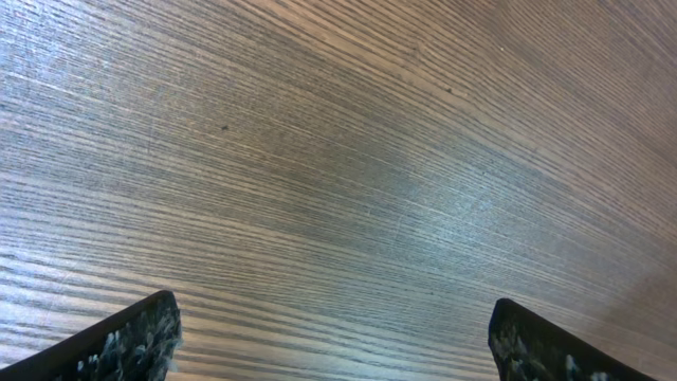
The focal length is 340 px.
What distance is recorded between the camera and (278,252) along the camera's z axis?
6.55 inches

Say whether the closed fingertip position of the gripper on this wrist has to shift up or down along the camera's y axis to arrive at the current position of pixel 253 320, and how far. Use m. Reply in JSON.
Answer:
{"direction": "down", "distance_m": 0.030}

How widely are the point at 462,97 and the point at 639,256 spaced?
8.89 inches

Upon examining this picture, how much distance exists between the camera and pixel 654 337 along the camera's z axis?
12.30 inches

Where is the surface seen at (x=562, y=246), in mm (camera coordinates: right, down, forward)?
(157, 38, 239)

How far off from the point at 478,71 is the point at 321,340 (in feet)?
0.55

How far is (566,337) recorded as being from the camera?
0.229 ft

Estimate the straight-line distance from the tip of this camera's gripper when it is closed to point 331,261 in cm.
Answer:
8.3

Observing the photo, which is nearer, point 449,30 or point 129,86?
point 129,86

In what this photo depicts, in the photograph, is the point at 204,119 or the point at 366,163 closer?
the point at 204,119

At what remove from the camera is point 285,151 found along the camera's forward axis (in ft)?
0.51

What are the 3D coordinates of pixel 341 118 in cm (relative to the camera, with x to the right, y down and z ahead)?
(0.1, -3.5, 16.3)

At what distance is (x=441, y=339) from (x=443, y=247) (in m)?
0.06

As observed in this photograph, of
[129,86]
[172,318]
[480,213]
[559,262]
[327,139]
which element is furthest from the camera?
[559,262]

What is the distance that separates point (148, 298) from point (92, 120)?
0.08 meters

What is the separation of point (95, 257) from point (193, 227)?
3.9cm

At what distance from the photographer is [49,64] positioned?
0.12m

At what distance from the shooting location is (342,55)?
0.16 metres

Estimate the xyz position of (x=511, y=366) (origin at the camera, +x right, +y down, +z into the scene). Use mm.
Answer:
(43, 43, 84)

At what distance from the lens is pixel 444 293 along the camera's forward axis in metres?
0.21

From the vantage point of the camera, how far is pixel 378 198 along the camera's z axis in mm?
179

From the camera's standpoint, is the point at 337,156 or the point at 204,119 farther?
the point at 337,156

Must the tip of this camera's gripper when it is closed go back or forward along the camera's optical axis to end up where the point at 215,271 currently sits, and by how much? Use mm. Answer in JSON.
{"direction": "forward", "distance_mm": 62}

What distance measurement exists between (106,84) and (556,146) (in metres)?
0.24

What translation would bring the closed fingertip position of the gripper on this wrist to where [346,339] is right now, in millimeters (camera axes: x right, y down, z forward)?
(5, 49, 96)

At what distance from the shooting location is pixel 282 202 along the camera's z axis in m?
0.16

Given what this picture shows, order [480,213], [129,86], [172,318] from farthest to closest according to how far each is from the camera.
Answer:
[480,213] > [129,86] > [172,318]
